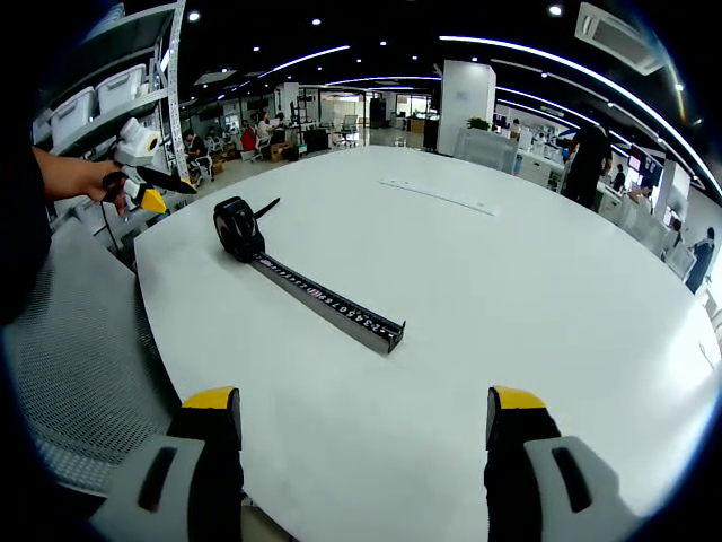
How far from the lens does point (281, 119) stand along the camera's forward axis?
400.5 cm

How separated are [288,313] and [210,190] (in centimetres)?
378.1

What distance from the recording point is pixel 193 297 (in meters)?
0.259

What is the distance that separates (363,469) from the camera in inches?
5.08

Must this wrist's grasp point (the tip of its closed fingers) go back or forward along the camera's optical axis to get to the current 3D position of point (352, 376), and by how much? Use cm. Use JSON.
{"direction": "forward", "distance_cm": 6.5}

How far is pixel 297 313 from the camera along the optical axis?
24.5 cm

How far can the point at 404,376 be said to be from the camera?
19.0 cm

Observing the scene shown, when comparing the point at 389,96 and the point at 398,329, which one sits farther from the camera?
the point at 389,96

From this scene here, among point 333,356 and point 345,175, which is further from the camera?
point 345,175

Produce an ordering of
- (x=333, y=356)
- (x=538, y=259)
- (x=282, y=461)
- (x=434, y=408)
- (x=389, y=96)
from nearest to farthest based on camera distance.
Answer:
(x=282, y=461)
(x=434, y=408)
(x=333, y=356)
(x=538, y=259)
(x=389, y=96)

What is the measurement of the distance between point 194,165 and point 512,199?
439.6 centimetres

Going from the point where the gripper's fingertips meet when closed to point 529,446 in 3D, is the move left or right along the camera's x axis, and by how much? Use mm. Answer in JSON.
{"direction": "right", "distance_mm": 55}

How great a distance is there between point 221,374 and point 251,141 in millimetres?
5247

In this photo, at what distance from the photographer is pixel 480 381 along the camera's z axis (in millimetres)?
181

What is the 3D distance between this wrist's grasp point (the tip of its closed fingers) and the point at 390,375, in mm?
71

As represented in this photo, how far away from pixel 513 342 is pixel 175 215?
0.793 m

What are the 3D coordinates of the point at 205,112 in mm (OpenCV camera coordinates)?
(-4067, -4266, 3920)

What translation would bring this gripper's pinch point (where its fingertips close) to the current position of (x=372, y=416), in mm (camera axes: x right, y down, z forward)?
(2, 43, 37)

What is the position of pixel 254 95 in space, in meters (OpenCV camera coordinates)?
(-2.958, -4.913, 4.436)

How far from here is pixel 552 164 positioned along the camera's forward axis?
2.022 metres

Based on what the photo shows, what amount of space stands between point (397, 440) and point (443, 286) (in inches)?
7.38

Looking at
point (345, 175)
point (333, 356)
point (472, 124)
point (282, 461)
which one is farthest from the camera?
point (472, 124)

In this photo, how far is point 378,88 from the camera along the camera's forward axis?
15.627ft

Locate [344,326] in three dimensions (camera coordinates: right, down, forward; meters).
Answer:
(-0.020, 0.046, 0.227)

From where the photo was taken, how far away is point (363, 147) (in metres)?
1.087

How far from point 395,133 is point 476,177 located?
551.6 centimetres
